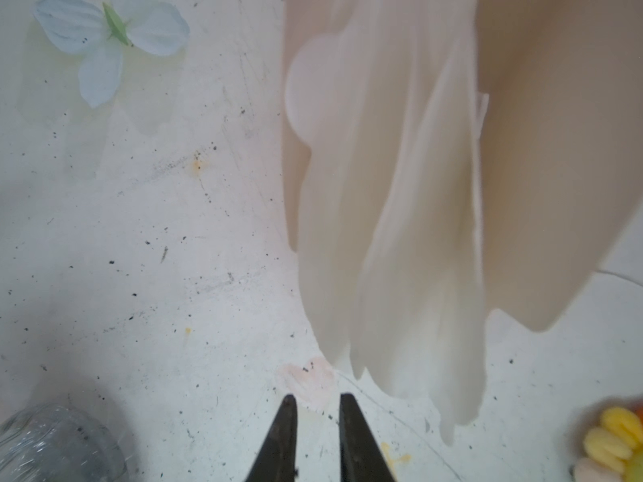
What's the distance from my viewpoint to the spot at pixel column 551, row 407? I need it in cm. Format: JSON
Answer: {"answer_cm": 14.5}
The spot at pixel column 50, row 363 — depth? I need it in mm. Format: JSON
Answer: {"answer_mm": 197}
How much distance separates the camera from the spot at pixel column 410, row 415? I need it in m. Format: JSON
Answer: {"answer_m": 0.156}
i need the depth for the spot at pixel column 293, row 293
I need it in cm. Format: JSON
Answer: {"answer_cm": 16.8}
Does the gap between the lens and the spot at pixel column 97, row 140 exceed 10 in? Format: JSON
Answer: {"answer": false}
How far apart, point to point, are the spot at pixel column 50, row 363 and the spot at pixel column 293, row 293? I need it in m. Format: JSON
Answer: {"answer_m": 0.198}
